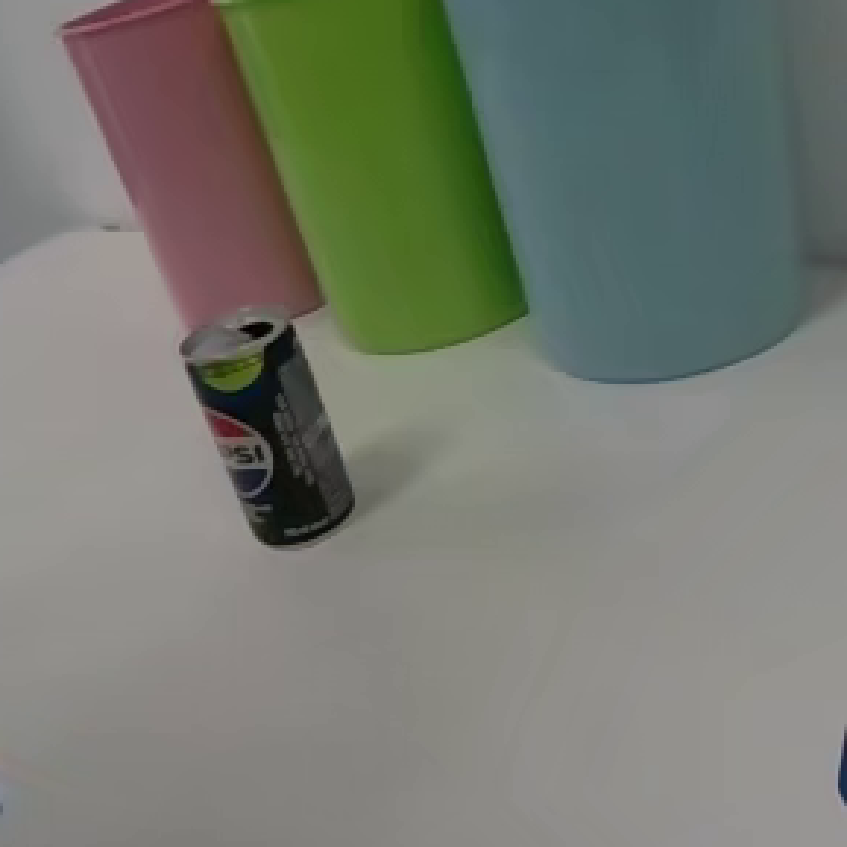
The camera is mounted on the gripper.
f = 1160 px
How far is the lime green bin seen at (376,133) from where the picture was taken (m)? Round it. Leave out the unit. 0.63
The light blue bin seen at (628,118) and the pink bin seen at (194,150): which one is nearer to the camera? light blue bin
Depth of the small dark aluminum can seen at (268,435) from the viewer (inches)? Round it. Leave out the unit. 20
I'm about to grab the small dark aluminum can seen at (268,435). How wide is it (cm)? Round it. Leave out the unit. 5
